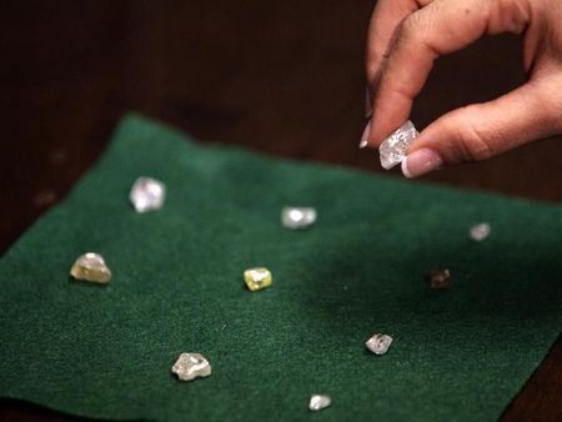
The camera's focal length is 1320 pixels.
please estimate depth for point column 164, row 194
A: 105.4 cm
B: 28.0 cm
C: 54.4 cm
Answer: C: 54.4 cm
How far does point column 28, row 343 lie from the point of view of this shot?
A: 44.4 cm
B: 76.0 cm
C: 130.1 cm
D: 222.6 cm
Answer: A: 44.4 cm
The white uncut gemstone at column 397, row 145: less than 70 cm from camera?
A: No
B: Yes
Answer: B: Yes
